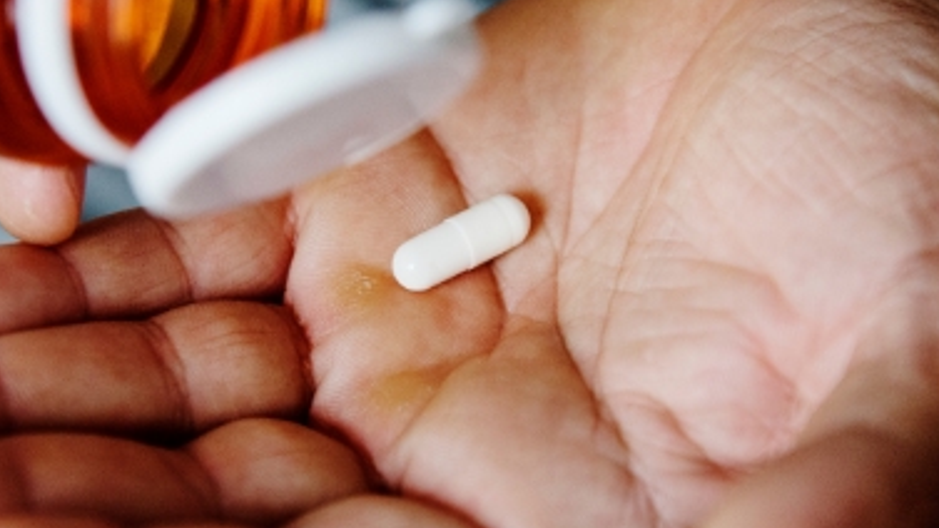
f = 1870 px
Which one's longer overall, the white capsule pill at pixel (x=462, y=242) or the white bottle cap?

The white bottle cap

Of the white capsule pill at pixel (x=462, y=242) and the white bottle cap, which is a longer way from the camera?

The white capsule pill

